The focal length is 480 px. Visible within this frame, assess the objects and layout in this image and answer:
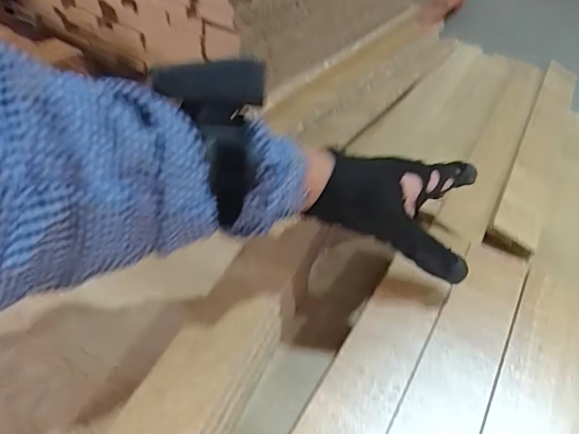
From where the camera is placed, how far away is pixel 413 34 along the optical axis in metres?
0.849

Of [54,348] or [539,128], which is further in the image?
[539,128]

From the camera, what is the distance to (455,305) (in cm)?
36.5

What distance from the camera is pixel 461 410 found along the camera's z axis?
30.4 cm

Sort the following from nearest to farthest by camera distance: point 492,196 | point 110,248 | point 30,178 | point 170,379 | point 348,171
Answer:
point 30,178, point 110,248, point 170,379, point 348,171, point 492,196

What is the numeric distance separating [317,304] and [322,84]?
320 mm

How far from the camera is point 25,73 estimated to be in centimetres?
22.3

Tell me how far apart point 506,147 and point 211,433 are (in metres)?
0.472

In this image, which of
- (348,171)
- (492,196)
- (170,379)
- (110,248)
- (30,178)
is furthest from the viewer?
(492,196)

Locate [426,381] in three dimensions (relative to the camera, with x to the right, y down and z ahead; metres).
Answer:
(0.091, 0.109, 0.318)

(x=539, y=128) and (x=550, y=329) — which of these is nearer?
(x=550, y=329)

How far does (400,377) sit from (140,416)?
6.55 inches

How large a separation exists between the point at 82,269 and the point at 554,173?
1.751ft

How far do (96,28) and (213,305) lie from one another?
43.0 cm

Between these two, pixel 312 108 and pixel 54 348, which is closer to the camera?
pixel 54 348

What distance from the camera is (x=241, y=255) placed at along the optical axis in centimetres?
38.6

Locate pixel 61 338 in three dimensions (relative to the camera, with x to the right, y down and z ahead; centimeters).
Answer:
(-17.8, 9.5, 37.9)

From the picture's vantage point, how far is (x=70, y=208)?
23.7 centimetres

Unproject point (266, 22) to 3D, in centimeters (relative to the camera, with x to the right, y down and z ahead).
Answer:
(-2.5, -21.3, 53.0)

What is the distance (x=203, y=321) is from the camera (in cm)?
34.4

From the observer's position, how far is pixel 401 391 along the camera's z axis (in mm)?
312

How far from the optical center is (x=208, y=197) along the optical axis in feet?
0.911

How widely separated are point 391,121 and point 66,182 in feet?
1.541
